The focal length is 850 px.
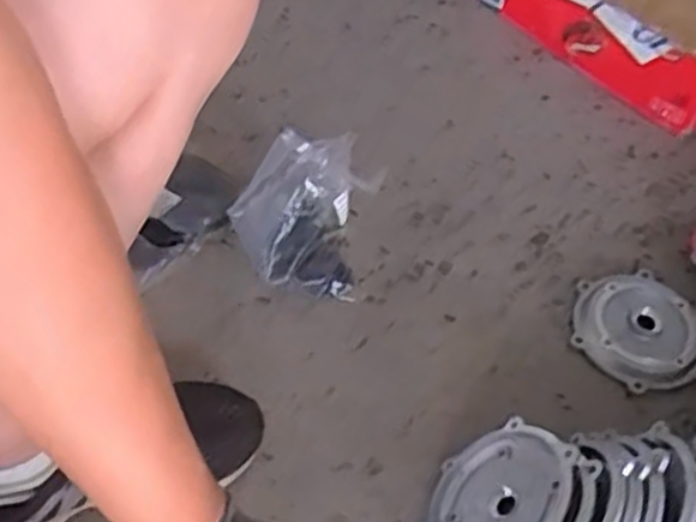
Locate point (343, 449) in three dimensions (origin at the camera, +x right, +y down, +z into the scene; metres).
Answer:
(-0.004, 0.165, 0.736)

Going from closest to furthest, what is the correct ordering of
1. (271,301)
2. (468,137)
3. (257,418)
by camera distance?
(257,418)
(271,301)
(468,137)

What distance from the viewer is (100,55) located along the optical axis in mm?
369

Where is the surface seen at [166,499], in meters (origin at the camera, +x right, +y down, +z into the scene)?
(-0.082, 0.108, 0.374)

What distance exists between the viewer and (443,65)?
43.23 inches

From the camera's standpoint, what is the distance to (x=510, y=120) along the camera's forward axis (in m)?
1.03

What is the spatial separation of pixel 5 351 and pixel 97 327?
3.6 centimetres

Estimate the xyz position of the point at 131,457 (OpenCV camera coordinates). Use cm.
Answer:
(-9.4, 8.6, 36.1)

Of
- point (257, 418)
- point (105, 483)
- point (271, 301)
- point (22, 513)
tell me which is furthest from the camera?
point (271, 301)

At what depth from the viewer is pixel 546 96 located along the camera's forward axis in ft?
3.48

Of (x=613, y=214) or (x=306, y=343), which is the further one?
(x=613, y=214)

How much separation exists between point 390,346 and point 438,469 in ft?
0.43

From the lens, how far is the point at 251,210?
75.8cm

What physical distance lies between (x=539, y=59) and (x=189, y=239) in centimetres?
53.6

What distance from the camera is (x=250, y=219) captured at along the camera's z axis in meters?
0.76

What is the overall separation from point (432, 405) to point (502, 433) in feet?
0.28

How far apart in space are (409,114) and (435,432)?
17.15 inches

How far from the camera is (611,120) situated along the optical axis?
1.05m

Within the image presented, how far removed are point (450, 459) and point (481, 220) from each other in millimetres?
288

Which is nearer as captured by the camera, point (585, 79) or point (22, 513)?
point (22, 513)

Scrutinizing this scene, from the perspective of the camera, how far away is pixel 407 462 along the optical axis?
0.74m

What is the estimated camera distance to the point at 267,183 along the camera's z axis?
0.76 m

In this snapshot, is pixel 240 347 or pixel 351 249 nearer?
pixel 240 347
